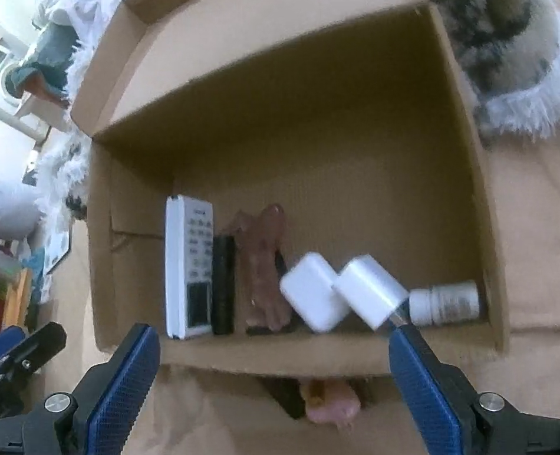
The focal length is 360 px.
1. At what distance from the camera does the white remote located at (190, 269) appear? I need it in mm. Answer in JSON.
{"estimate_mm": 292}
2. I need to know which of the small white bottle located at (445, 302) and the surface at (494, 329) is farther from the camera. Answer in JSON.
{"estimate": "small white bottle located at (445, 302)"}
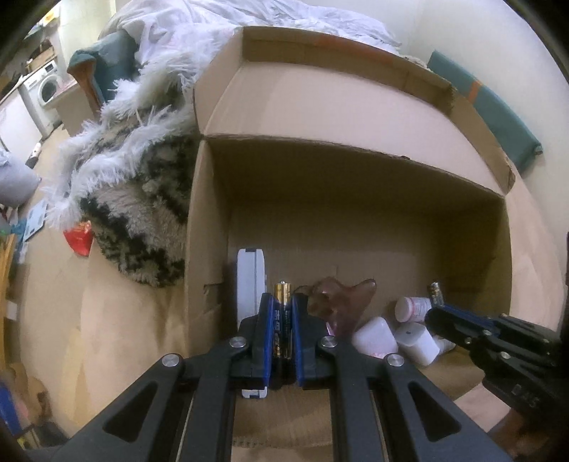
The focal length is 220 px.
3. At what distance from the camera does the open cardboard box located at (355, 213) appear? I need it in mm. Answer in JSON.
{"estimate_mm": 215}
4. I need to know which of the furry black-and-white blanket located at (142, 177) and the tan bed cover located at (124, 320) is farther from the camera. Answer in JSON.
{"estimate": "tan bed cover"}
